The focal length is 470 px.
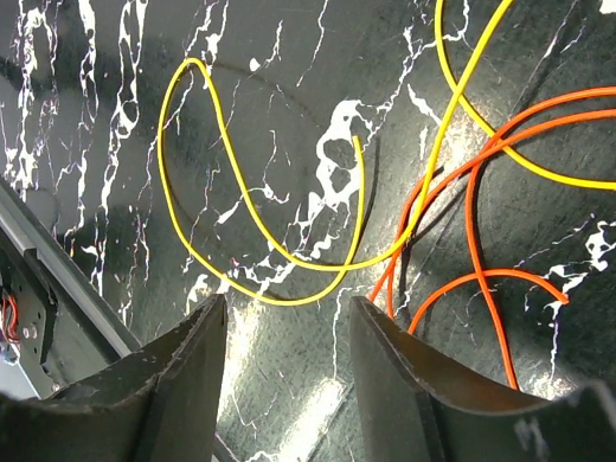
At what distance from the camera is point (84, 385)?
76 mm

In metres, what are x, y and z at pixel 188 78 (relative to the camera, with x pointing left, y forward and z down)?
(0.062, 0.242, -0.079)

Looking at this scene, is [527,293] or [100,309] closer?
[527,293]

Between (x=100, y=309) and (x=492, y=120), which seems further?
(x=100, y=309)

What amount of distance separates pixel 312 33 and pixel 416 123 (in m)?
0.061

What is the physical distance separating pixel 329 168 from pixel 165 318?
15.4cm

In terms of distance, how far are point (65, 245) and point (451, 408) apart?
36.3cm

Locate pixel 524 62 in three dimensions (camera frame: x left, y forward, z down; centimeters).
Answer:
(-6.6, 14.5, -5.2)

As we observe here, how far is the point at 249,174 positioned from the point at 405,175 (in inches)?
3.20

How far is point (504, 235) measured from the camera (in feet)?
0.505

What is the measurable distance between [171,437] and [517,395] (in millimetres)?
57

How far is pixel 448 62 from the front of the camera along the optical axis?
0.521 ft

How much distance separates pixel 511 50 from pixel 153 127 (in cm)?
19.3

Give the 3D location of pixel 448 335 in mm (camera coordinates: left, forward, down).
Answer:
(-51, 170, 38)

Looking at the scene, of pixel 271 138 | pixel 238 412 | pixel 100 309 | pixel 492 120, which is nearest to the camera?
pixel 492 120

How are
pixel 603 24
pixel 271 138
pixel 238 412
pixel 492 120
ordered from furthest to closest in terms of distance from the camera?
pixel 238 412 > pixel 271 138 > pixel 492 120 > pixel 603 24

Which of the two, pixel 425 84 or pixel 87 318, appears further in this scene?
pixel 87 318

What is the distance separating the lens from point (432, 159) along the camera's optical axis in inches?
5.91

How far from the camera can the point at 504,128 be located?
0.147 m

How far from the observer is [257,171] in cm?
21.9

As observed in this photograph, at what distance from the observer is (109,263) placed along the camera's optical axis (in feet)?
1.038

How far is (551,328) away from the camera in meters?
0.148

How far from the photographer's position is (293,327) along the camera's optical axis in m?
0.217
